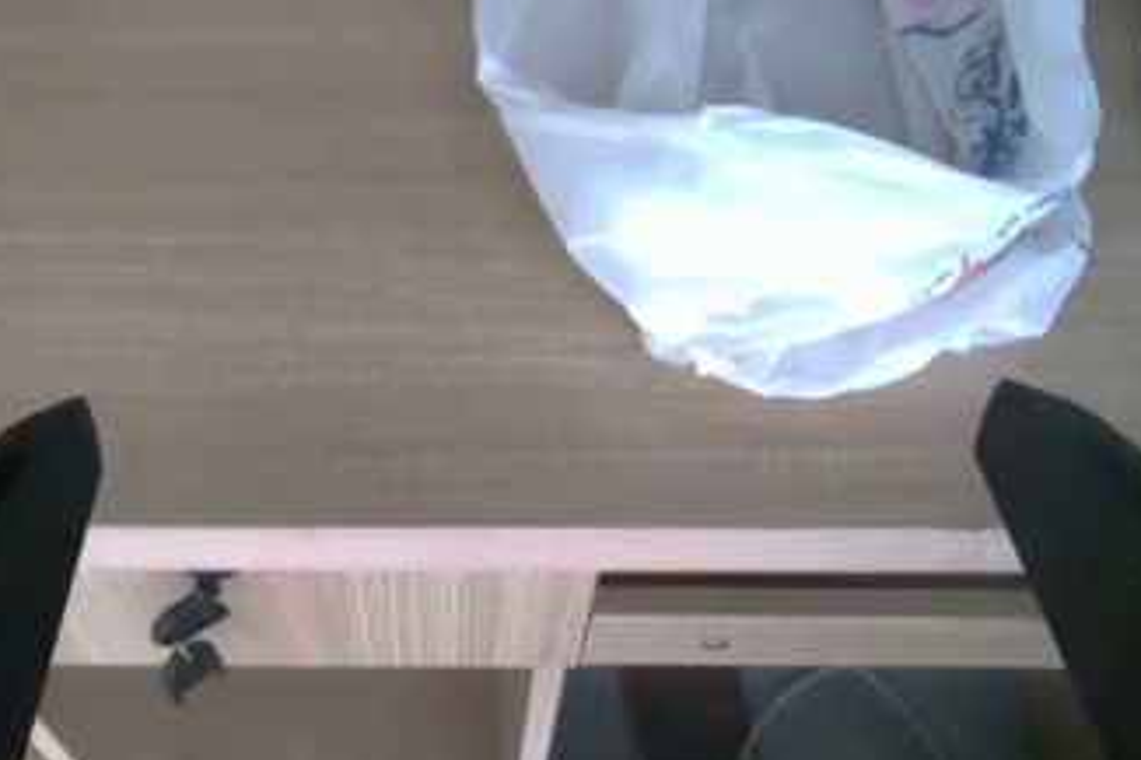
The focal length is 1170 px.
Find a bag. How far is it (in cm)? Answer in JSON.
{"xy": [789, 85], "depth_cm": 48.5}
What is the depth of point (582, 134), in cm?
38.6
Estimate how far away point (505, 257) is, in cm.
44.1
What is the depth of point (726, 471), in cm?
38.9
